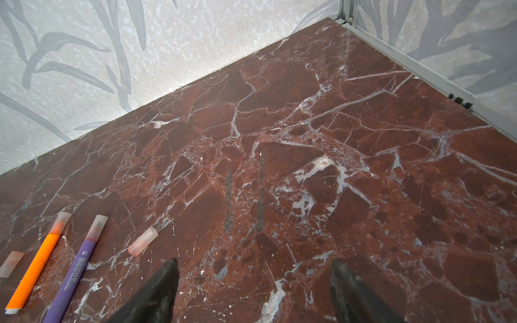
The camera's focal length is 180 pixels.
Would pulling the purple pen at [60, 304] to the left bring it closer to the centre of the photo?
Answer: No.
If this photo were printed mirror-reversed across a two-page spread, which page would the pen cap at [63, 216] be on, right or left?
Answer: Right.
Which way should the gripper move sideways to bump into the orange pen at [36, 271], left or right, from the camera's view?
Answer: Left.
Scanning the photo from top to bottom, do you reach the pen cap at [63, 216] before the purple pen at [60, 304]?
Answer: Yes.
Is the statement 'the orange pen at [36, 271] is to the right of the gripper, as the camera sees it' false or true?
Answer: False.
